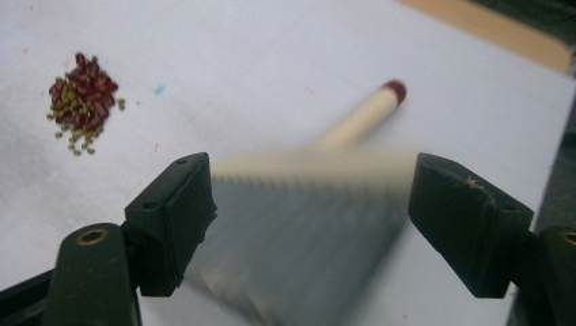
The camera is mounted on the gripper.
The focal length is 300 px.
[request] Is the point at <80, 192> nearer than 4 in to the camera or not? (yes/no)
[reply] no
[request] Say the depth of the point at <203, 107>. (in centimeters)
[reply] 26.5 cm
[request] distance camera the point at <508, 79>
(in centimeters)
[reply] 30.9 cm
